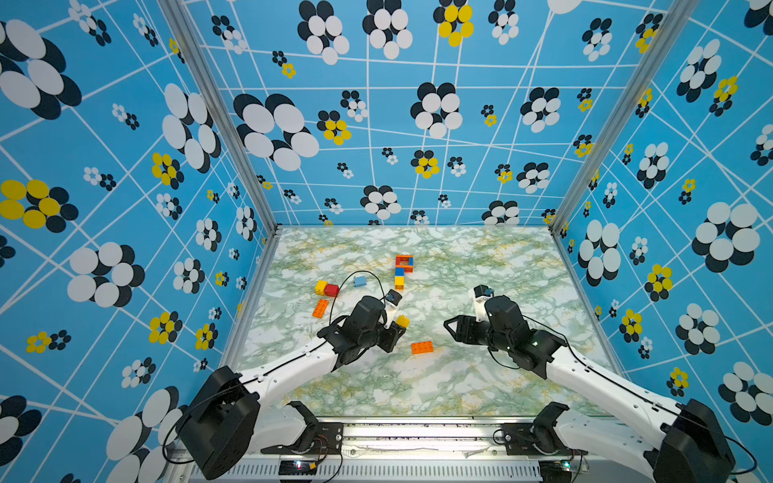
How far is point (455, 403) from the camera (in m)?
0.806
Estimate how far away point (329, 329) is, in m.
0.627
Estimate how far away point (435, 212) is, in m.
1.214
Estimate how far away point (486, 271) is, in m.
1.085
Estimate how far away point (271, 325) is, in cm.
95.7
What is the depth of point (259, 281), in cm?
108.3
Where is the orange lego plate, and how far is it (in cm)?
(405, 261), 109.8 cm
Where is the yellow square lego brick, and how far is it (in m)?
(319, 288), 1.015 m
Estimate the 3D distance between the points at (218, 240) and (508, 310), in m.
0.850
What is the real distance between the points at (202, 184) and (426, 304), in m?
0.765
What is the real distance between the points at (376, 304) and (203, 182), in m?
0.617
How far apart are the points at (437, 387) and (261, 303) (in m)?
0.631
